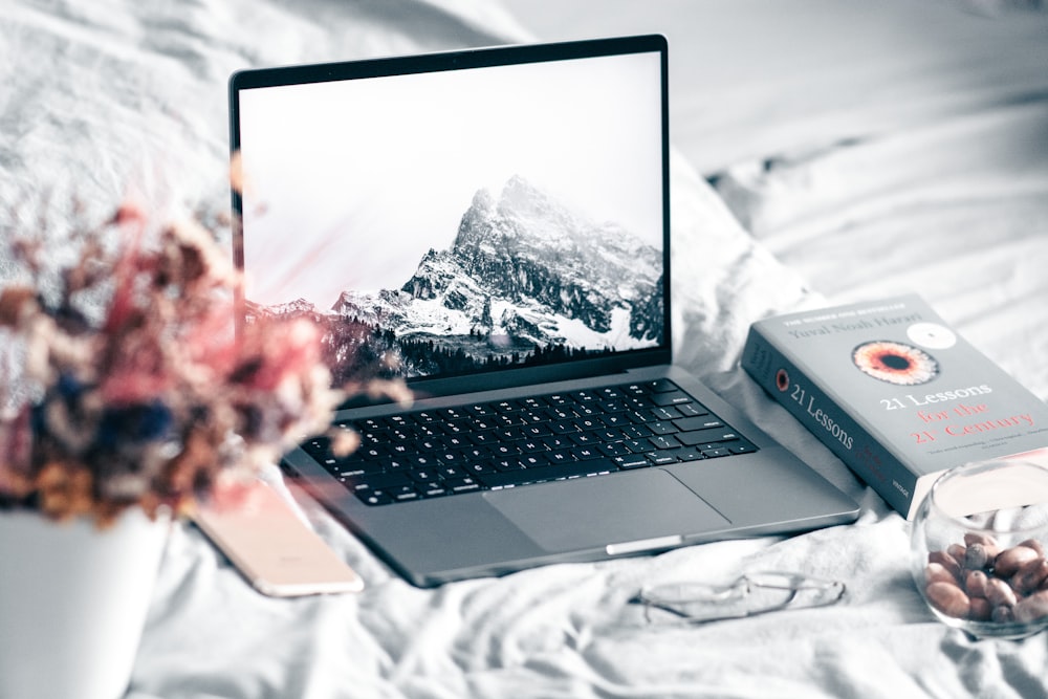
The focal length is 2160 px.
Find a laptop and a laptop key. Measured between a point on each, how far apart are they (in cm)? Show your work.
Laptop: at (497, 308), depth ≈ 149.1 cm
Laptop key: at (547, 473), depth ≈ 137.4 cm
Offset in the image plane ≈ 11.2 cm
Depth offset = 149.1 − 137.4 = 11.7 cm
Distance = √(offset in the image plane² + depth offset²) = √(11.2² + 11.7²) = 16.2 cm
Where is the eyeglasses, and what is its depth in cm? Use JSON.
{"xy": [737, 597], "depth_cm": 125.4}
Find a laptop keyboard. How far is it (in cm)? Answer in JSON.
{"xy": [526, 442], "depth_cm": 141.1}
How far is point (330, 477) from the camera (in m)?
1.35
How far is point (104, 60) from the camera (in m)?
1.62
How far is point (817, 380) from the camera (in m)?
1.46
